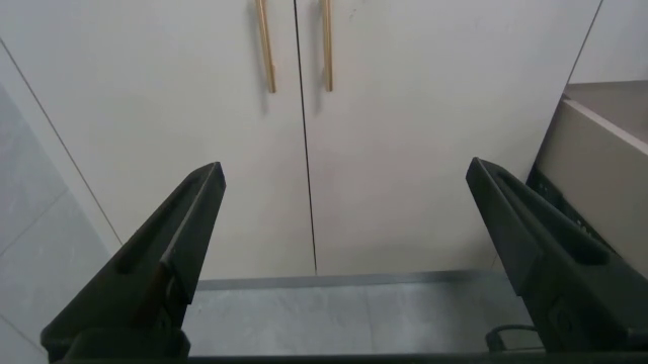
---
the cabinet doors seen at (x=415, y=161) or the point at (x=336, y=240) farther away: the point at (x=336, y=240)
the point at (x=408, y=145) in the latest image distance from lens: 54.5 centimetres
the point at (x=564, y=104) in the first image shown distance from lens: 52.0 centimetres
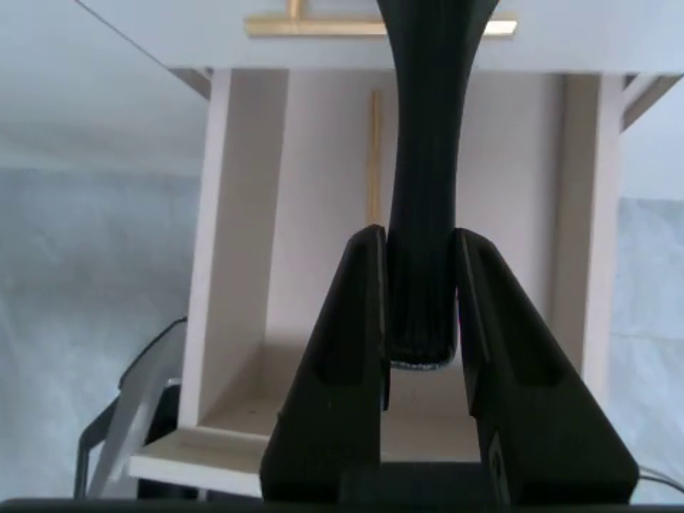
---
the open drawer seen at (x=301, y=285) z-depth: 54.9 centimetres
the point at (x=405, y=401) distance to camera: 49.8 centimetres
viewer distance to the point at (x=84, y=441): 78.2 centimetres
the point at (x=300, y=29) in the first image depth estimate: 43.0 centimetres
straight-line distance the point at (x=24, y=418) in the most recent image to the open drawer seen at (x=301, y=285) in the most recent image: 89.0 centimetres
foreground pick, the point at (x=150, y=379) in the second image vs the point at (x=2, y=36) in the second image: the point at (x=2, y=36) in the second image
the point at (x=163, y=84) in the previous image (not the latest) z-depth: 46.8 centimetres
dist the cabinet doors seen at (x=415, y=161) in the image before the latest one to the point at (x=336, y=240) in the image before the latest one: 23.1 centimetres
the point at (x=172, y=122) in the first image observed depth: 50.6 centimetres
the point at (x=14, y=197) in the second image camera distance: 109.5 centimetres
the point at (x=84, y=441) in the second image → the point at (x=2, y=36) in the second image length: 65.4 centimetres
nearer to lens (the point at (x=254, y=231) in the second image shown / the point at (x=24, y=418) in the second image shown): the point at (x=254, y=231) in the second image shown
